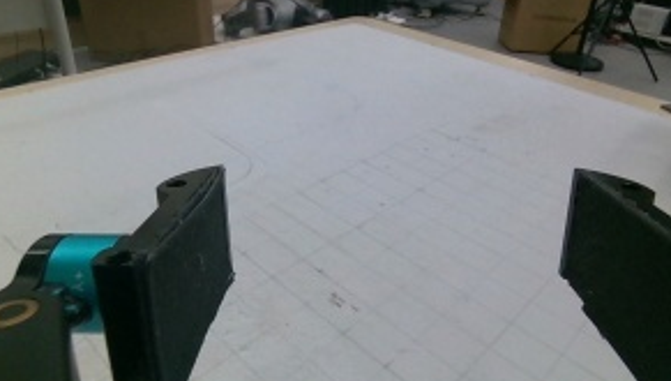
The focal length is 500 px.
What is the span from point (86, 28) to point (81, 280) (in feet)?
8.263

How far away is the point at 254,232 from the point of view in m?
0.274

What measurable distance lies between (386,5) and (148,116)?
10.539 ft

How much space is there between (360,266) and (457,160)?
13.7cm

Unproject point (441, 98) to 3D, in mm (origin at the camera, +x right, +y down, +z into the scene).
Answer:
(96, -84, 449)

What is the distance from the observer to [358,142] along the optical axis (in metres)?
0.368

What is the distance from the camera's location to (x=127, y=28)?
2.252 metres

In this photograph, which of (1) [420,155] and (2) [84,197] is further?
(1) [420,155]

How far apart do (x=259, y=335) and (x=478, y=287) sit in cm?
10.8

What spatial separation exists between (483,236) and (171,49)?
7.640ft

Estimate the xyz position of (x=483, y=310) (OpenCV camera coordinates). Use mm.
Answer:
(69, 56, 232)

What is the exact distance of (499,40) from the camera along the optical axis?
2.901 metres

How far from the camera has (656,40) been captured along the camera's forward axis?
2921 mm

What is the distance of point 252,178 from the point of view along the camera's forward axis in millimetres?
319

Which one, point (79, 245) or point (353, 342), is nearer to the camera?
point (79, 245)

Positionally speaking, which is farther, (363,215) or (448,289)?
(363,215)

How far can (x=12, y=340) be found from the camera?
59 mm

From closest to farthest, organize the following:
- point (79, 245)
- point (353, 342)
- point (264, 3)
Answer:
point (79, 245), point (353, 342), point (264, 3)

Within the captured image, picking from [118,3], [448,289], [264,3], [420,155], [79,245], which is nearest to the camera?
[79,245]

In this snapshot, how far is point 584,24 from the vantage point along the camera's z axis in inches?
100.33

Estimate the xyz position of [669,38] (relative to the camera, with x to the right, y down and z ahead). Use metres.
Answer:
(2.007, -0.913, 2.904)

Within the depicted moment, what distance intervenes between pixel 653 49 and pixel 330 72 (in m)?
3.152

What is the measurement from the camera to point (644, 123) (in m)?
0.426
